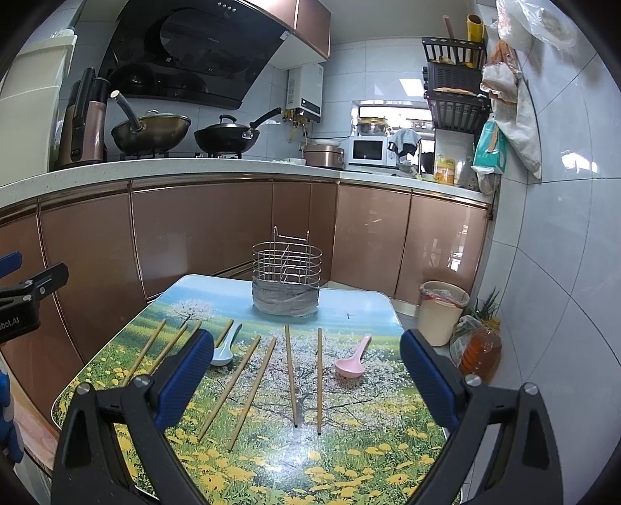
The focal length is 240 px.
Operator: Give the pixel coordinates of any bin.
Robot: (443,311)
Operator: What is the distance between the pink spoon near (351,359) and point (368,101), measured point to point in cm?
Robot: 196.1
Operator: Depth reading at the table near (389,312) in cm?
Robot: 53.9
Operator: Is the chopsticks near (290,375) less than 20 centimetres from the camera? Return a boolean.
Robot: False
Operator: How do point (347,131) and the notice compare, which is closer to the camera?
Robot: Not visible
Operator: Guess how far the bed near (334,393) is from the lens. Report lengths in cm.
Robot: Not found
